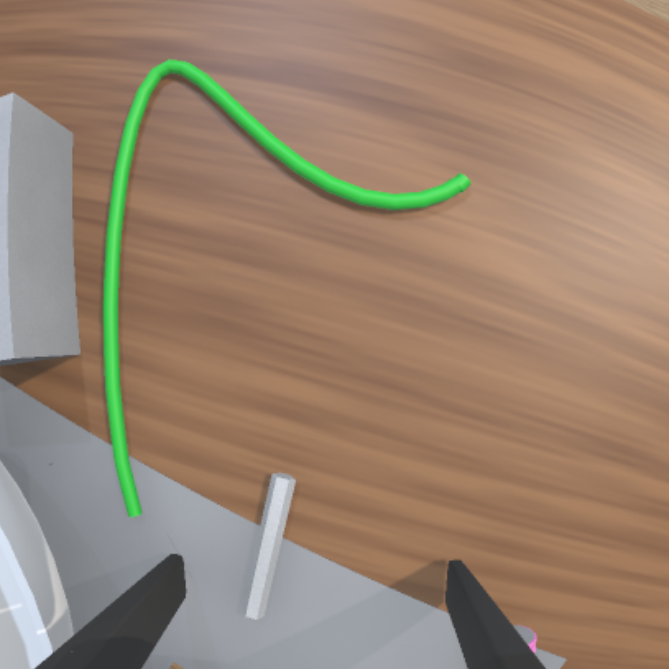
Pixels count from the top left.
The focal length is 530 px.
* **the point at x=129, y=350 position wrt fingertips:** 5cm to the left, 7cm up, 1cm forward
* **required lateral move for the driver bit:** left
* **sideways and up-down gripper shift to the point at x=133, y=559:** 6cm to the left, 0cm up
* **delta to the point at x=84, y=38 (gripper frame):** 8cm to the left, 17cm up, 1cm forward
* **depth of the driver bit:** 14cm
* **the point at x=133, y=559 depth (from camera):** 15cm
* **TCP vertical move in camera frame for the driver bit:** up
